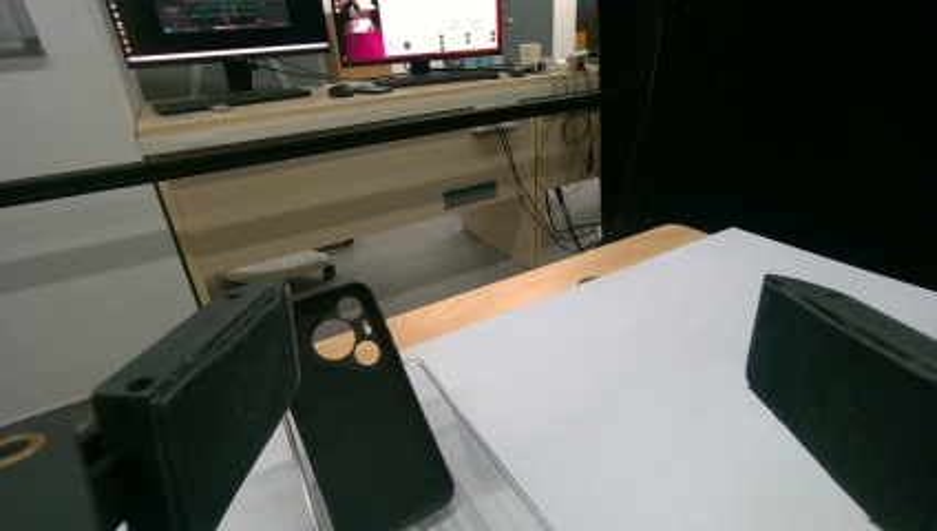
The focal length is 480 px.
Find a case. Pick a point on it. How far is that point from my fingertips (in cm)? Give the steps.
Where the fingertips would meet: at (510, 297), depth ≈ 11.4 cm
Case: at (370, 421), depth ≈ 32.1 cm
Forward = object depth - fingertip depth = 32.1 - 11.4 = 20.7 cm
Right of the fingertips ≈ -7.7 cm
Down from the fingertips ≈ 9.7 cm
Distance = √(forward² + right² + down²) = √(20.7² + (-7.7)² + 9.7²) = 24.1 cm
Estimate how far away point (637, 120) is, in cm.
143.9
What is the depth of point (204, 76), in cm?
178.0
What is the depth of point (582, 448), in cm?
36.0
